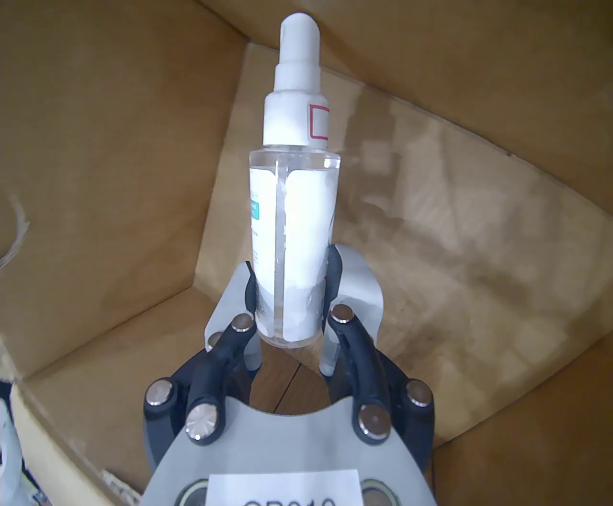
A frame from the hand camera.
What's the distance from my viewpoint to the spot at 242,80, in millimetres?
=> approximately 203mm
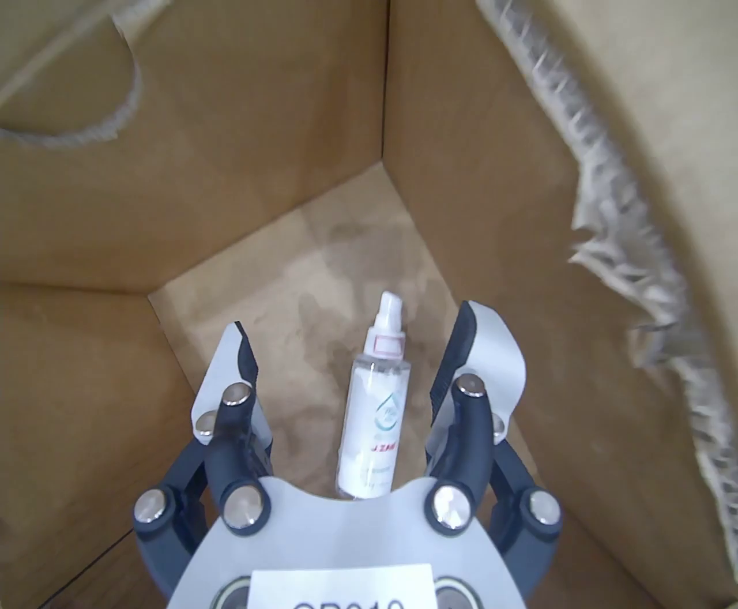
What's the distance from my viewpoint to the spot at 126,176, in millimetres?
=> approximately 113mm
